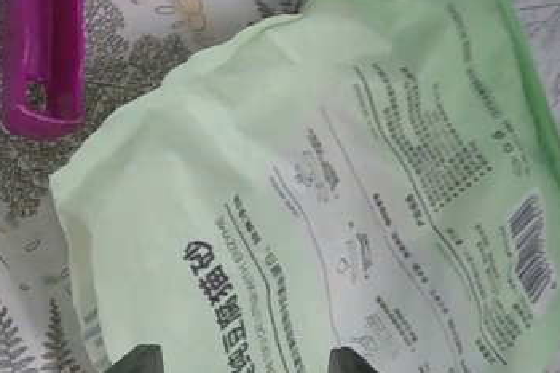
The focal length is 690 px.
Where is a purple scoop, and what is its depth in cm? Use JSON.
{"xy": [47, 75], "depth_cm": 22.0}
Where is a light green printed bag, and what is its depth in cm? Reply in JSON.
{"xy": [319, 203], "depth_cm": 28.9}
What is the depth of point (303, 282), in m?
0.286
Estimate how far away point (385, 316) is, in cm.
33.2
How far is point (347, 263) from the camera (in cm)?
31.1
